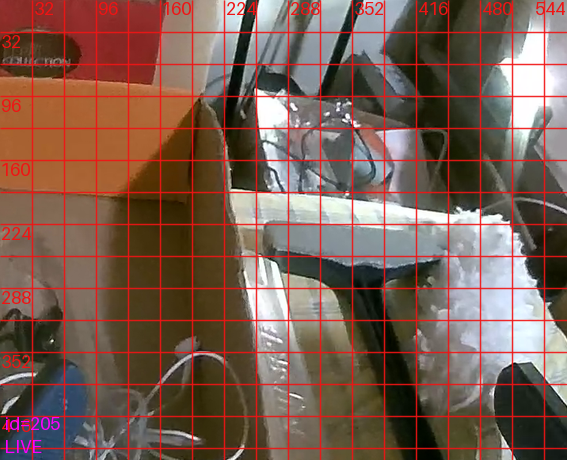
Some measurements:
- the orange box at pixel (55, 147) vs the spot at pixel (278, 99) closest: The orange box at pixel (55, 147)
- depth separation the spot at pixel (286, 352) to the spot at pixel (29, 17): 19 cm
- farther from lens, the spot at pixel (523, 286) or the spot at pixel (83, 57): The spot at pixel (83, 57)
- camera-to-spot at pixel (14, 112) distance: 29 cm
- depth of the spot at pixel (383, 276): 36 cm
